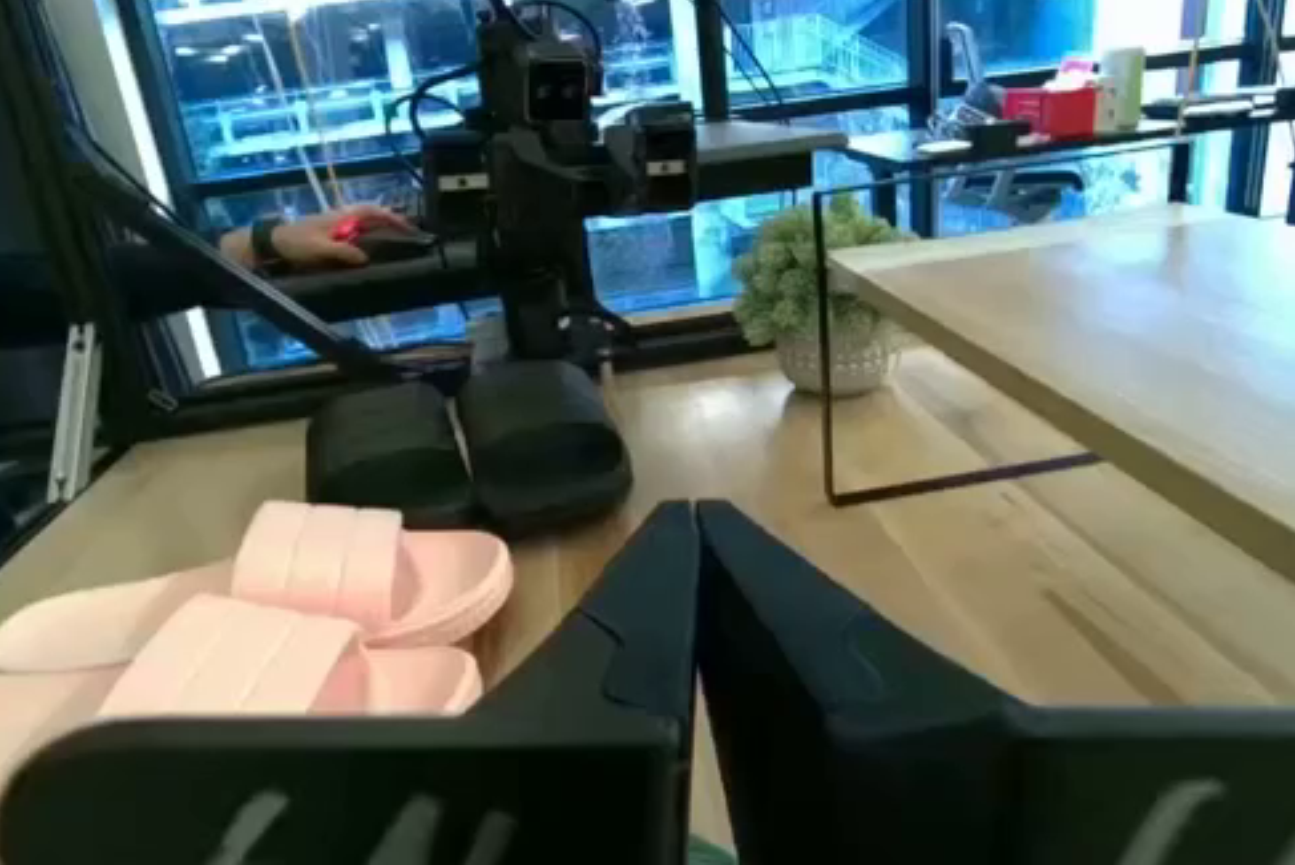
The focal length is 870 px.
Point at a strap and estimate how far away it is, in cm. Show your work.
Position in the image: (240, 661)
Edge pixels: (136, 657), (359, 654)
Apparent span = √((359 − 136)² + (657 − 654)²) = 223 px
Actual span ≈ 8.3 cm
Distance from the camera = focal length × actual span ÷ apparent span = 870 × 8.3 ÷ 223 = 32.4 cm
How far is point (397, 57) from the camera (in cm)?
332.3
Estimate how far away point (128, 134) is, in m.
3.20
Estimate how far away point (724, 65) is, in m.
1.43
